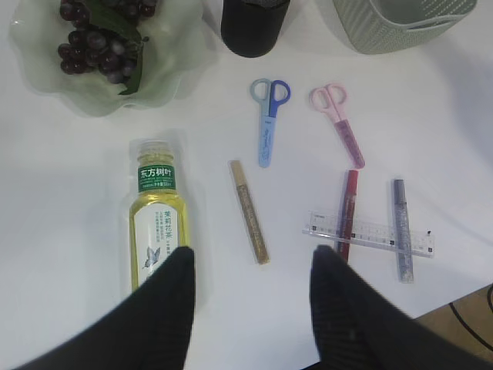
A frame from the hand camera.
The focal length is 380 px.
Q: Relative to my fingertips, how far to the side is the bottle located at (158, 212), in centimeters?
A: 9.6 cm to the left
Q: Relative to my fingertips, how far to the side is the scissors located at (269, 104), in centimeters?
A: 2.6 cm to the right
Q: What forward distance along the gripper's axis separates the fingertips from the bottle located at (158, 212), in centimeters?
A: 25.1 cm
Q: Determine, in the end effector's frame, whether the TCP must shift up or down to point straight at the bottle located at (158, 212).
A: down
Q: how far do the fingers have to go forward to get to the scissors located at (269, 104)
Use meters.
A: 0.397 m
